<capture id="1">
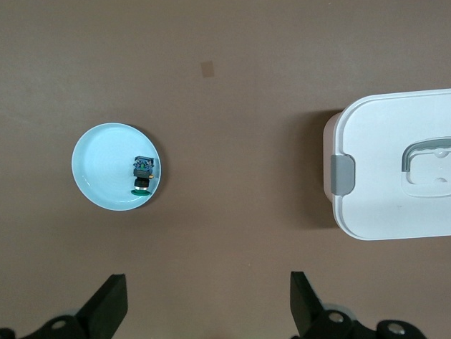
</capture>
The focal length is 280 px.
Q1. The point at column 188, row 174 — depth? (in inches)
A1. about 23.3 inches

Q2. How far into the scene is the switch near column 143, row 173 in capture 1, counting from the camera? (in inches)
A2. about 22.2 inches

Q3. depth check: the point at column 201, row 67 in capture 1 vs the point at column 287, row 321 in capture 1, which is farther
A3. the point at column 287, row 321 in capture 1

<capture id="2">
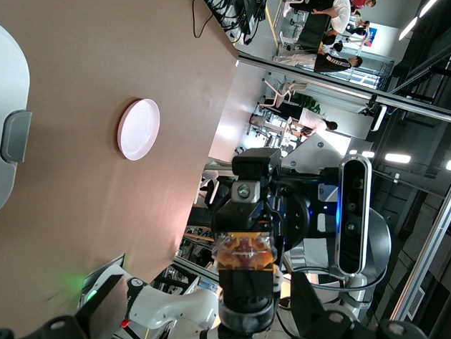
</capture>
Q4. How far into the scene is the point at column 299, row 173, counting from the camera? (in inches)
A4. about 10.0 inches

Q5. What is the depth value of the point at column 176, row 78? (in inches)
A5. about 37.4 inches

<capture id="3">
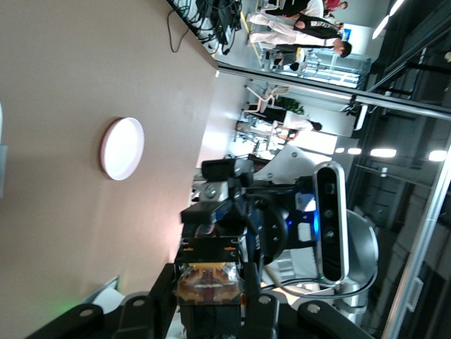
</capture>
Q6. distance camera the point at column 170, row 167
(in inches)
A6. about 48.2 inches

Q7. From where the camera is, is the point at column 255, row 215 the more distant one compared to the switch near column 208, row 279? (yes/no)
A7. yes

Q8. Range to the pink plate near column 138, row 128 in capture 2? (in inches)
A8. about 32.6 inches

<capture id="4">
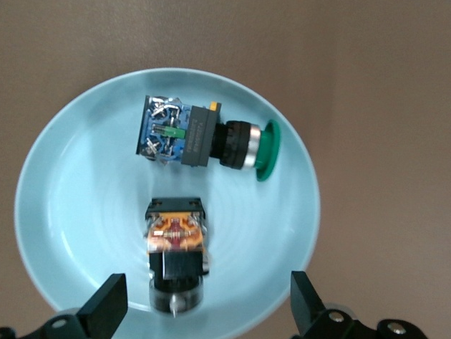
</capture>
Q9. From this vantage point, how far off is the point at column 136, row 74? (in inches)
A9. about 6.0 inches

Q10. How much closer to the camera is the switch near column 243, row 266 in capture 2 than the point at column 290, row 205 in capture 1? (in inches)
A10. 17.6 inches

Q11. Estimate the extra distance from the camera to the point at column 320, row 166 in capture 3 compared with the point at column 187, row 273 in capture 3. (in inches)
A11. about 3.4 inches

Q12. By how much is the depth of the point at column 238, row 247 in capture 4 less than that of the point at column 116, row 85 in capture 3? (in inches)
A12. 21.0 inches

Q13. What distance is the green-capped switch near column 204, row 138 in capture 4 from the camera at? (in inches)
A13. about 6.1 inches

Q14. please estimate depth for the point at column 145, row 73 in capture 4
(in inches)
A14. about 6.0 inches

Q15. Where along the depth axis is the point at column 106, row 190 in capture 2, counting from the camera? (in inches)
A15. about 31.3 inches

